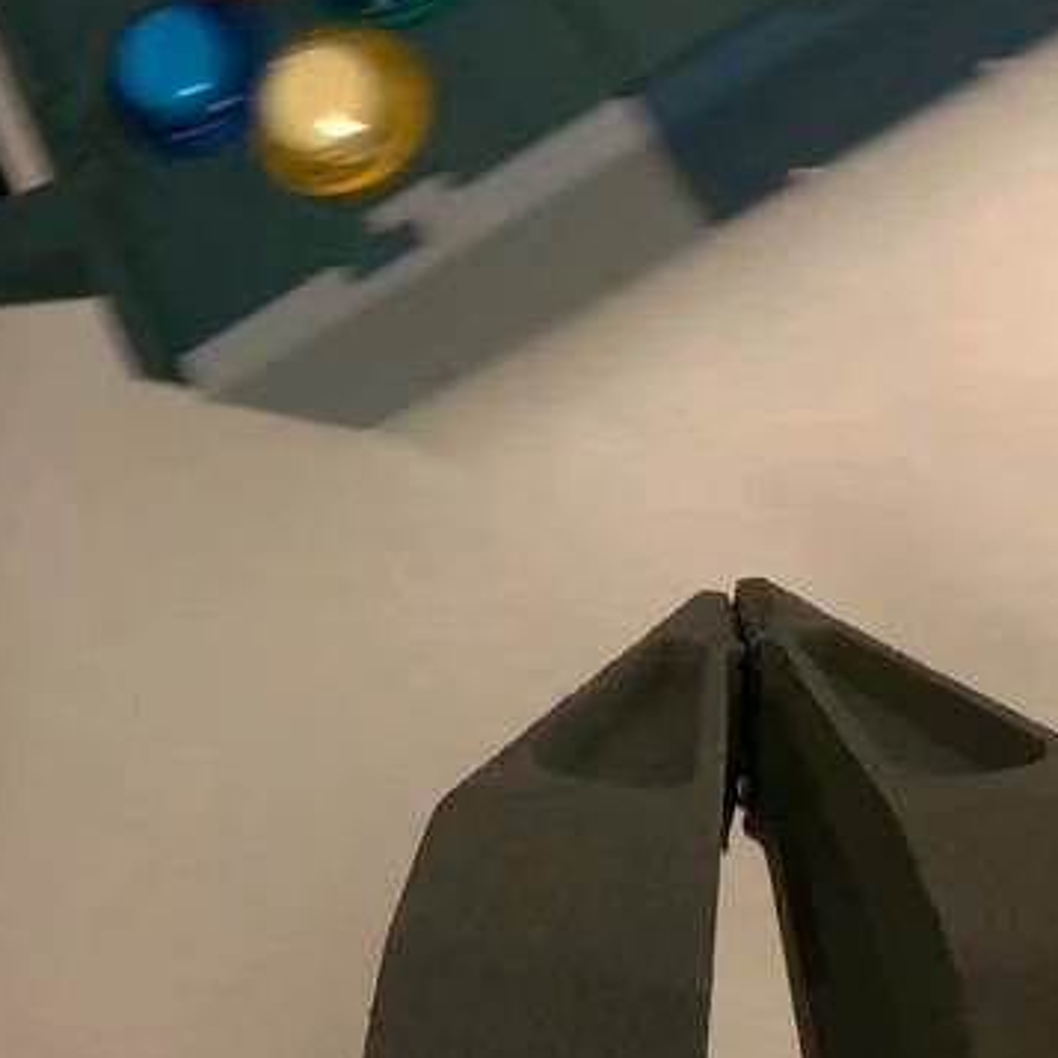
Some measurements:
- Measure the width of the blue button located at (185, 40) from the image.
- Best guess: 26 mm.
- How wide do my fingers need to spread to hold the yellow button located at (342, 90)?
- About 31 mm, judging by the image.
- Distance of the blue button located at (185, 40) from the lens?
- 236 mm, roughly.
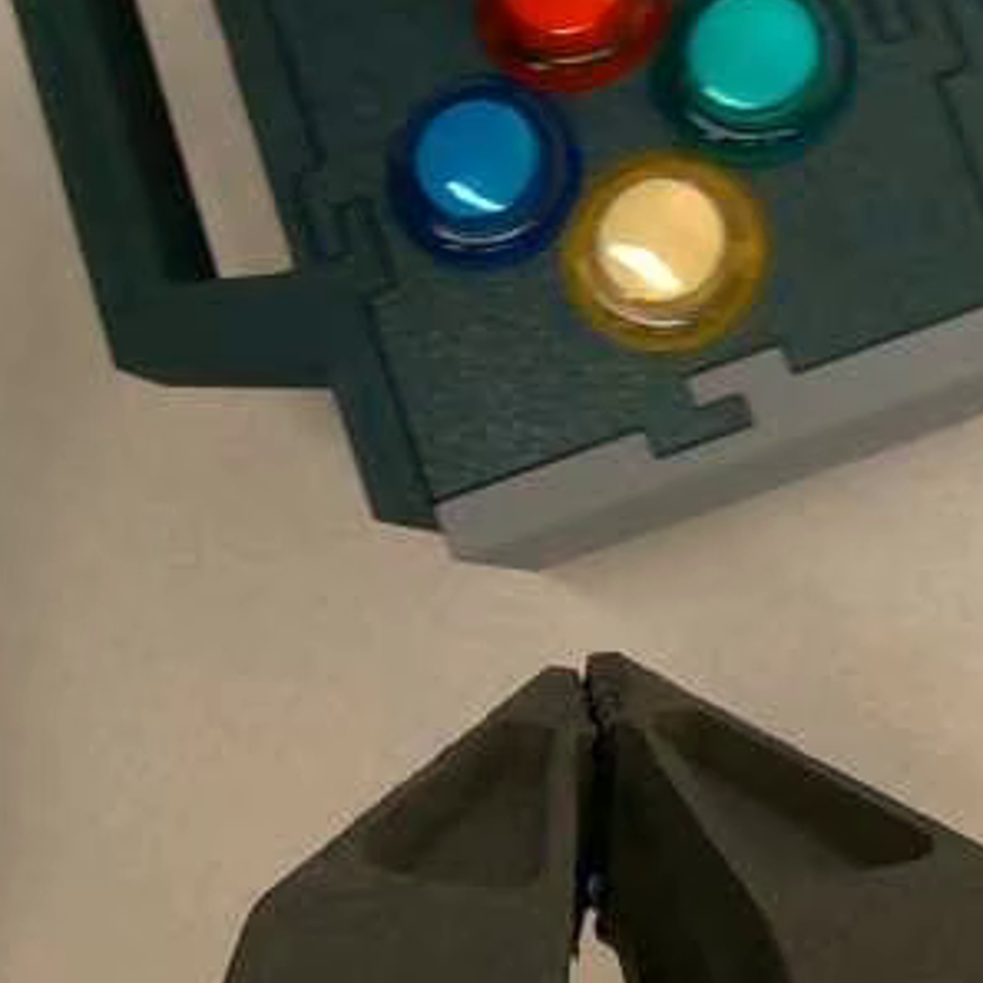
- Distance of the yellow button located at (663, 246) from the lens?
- 219 mm, roughly.
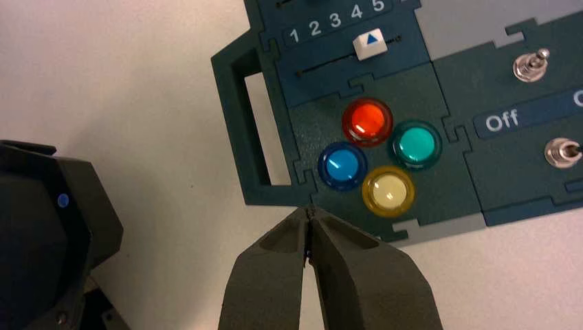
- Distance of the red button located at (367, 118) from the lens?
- 183 mm, roughly.
